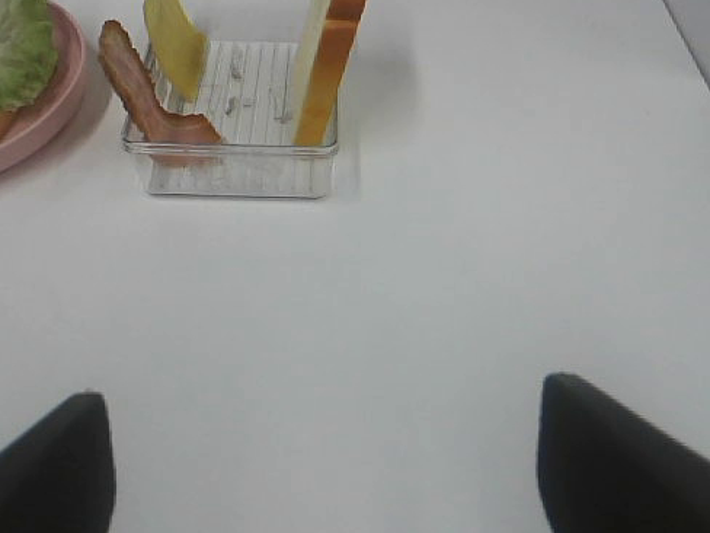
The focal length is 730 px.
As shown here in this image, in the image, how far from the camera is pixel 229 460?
1.183 feet

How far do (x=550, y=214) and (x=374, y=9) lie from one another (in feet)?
0.824

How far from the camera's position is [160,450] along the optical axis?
36.2 cm

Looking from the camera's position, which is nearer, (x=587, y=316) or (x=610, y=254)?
(x=587, y=316)

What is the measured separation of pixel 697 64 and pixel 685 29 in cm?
3.8

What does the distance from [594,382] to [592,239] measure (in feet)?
0.335

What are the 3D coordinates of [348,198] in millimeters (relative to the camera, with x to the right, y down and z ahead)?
(-4, -44, 474)

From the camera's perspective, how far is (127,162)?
48.6 centimetres

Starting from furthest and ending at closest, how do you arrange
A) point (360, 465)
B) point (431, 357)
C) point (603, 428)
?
point (431, 357)
point (360, 465)
point (603, 428)

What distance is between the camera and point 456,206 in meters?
0.474

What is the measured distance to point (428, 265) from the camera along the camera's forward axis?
44.2cm

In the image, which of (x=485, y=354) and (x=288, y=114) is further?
(x=288, y=114)

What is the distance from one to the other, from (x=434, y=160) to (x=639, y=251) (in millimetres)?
141

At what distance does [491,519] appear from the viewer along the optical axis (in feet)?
1.147

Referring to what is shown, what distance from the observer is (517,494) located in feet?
1.173

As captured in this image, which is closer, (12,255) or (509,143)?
(12,255)

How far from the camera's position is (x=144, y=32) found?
0.574 meters

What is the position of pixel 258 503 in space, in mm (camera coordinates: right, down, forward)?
(-46, 112, 348)

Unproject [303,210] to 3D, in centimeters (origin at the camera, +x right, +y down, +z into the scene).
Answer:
(-3.3, -3.6, 46.7)

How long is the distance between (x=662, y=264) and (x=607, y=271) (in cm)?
3.5

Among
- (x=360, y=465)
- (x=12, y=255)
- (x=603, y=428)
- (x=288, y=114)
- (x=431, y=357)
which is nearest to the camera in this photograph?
(x=603, y=428)

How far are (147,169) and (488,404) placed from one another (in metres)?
0.248

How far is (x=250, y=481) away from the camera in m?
0.355
